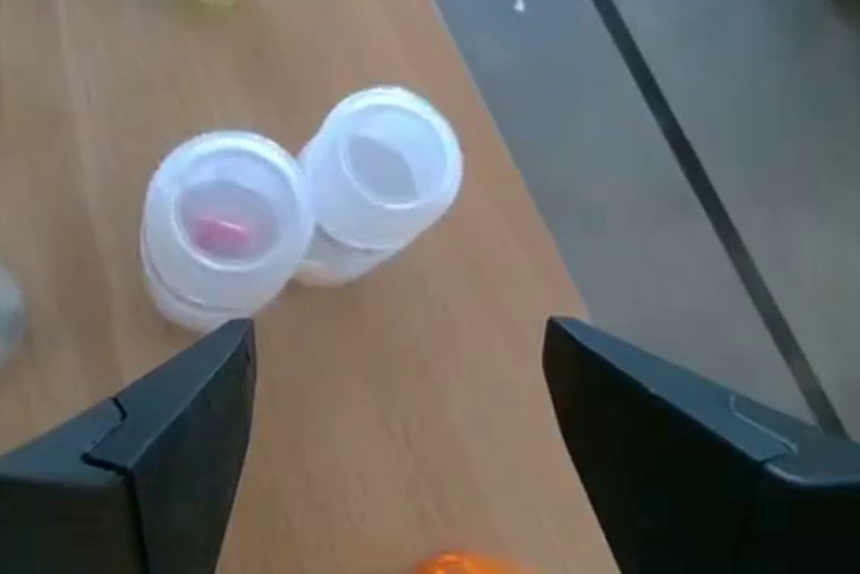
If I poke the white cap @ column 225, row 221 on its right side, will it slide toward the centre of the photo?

No.

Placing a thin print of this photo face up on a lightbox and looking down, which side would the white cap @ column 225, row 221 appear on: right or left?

Left.

